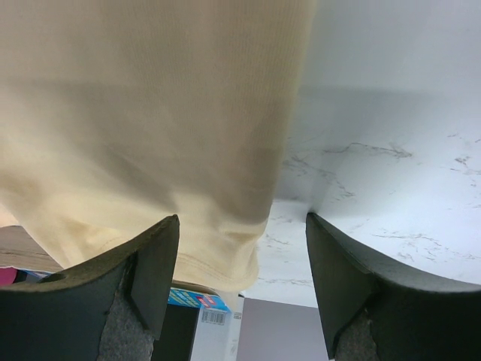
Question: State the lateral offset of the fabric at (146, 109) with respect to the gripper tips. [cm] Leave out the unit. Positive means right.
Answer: -3.2

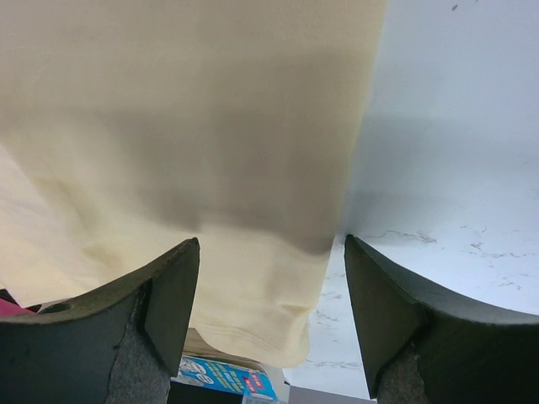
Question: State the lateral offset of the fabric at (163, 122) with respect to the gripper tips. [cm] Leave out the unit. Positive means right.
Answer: -4.0

